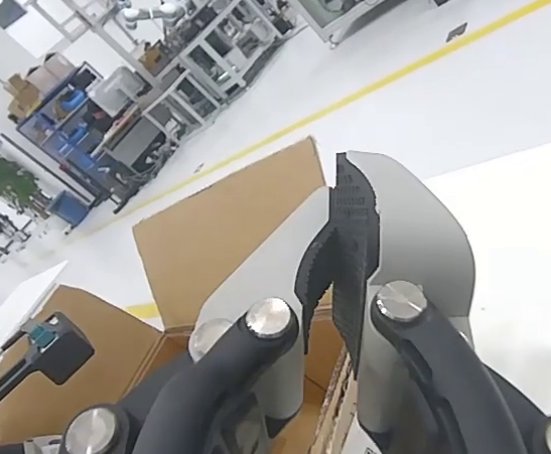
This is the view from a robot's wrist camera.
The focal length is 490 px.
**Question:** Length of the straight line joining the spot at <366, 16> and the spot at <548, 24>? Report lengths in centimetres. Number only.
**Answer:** 213

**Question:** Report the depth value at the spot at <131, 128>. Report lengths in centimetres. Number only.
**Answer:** 532

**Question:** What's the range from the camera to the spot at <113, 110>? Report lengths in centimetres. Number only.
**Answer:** 516

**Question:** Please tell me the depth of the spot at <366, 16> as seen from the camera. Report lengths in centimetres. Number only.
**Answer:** 368

